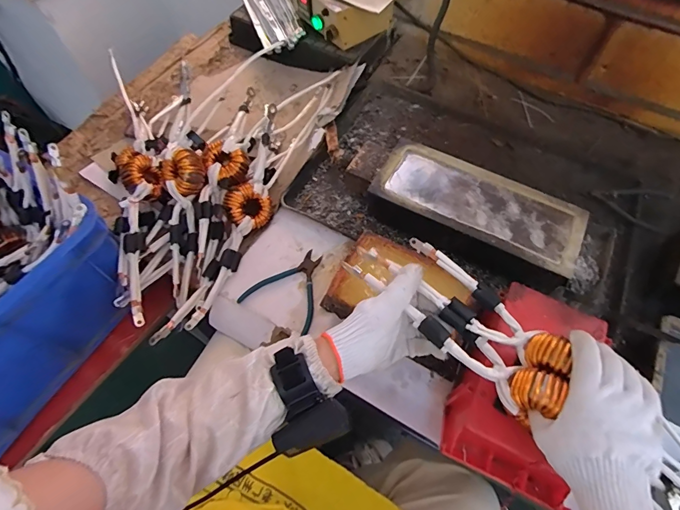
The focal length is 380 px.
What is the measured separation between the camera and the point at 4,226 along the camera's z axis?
70.4 cm

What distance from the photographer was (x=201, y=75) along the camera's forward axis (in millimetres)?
931

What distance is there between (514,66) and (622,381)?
32.69 inches

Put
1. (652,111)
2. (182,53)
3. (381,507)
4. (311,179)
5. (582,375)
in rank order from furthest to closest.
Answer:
(182,53) → (652,111) → (311,179) → (381,507) → (582,375)

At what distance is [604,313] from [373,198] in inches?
17.16

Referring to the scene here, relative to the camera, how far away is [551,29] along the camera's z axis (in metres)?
0.816

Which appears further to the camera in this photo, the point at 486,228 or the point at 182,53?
the point at 182,53

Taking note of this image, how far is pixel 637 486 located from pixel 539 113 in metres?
0.803

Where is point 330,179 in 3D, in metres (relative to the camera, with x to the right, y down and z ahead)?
(-0.016, -0.147, 0.755)

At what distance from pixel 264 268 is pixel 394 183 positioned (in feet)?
0.853

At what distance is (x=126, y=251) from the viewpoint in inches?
25.33

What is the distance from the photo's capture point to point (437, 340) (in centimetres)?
40.4

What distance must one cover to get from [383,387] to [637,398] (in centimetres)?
30.9

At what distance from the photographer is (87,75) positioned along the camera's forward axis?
1.407 m

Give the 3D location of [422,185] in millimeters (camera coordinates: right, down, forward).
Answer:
(140, -116, 629)

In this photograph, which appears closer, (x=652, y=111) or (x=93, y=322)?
(x=93, y=322)

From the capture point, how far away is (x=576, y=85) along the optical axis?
880 millimetres

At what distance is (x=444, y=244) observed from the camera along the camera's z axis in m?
0.634

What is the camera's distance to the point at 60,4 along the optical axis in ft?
3.712

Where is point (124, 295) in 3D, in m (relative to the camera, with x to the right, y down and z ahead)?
(-0.347, 0.066, 0.664)

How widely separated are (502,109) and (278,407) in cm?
80.8

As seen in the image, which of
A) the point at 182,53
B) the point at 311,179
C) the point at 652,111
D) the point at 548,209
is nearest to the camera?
the point at 548,209

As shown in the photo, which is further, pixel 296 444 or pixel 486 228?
pixel 486 228
